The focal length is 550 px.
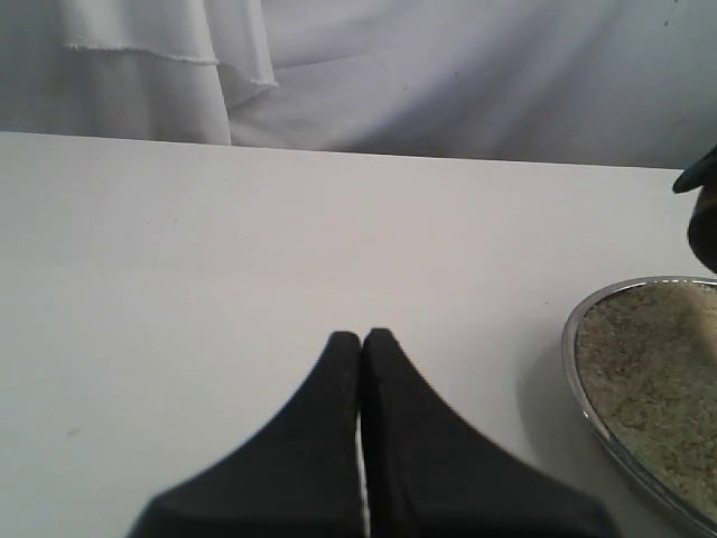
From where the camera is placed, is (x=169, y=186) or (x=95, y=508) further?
(x=169, y=186)

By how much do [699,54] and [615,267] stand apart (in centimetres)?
49.2

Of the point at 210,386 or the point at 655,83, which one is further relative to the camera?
the point at 655,83

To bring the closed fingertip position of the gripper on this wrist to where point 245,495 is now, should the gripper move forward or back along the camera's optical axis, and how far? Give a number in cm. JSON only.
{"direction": "back", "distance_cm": 6.2}

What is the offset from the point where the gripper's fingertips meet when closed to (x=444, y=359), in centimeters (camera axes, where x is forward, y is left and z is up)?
(25.8, -5.8, -4.7)

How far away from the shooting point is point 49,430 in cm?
32.8

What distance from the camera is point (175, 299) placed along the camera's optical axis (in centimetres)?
42.5

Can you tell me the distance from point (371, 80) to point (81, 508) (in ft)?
2.11

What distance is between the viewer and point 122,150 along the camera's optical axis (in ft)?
2.10

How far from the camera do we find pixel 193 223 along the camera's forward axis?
0.52 meters

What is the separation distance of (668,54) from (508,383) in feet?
2.13

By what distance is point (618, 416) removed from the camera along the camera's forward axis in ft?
1.03

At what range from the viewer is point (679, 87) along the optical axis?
0.81 m

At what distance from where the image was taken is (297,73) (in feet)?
2.50

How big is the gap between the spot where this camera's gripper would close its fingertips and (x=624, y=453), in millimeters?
202

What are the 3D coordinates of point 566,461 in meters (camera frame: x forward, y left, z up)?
(0.316, -0.119, -0.123)

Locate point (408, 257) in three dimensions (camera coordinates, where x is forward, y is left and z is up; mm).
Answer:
(481, -45, -11)

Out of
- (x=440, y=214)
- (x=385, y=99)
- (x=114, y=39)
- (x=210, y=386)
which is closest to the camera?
(x=210, y=386)

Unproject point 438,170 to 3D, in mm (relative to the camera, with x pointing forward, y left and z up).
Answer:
(625, -93, 83)

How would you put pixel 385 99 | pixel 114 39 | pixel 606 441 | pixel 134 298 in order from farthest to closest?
pixel 385 99
pixel 114 39
pixel 134 298
pixel 606 441

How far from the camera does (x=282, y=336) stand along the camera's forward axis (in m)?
0.39

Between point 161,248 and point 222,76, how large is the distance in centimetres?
34.2

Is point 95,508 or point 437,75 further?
point 437,75

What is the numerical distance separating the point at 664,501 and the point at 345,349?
0.722 ft

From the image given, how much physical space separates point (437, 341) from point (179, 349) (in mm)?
179

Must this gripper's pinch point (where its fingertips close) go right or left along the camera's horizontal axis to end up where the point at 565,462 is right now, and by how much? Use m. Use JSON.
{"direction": "right", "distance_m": 0.117}

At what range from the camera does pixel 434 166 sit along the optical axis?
0.64 metres
